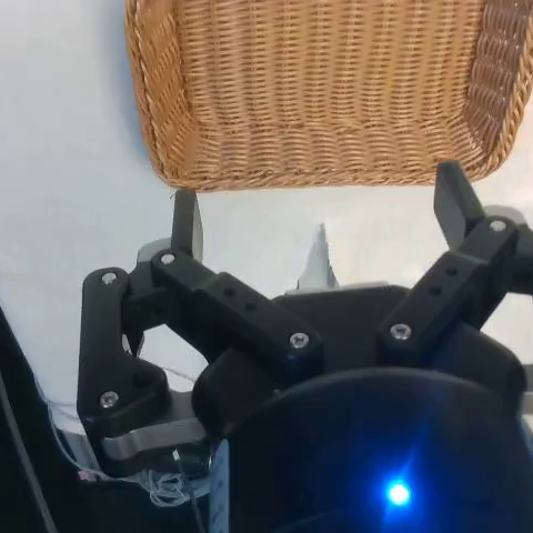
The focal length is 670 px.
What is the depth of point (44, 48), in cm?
55.8
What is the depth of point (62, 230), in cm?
70.0
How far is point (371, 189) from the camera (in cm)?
65.7
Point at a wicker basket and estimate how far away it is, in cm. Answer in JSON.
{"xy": [263, 93], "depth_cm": 56.9}
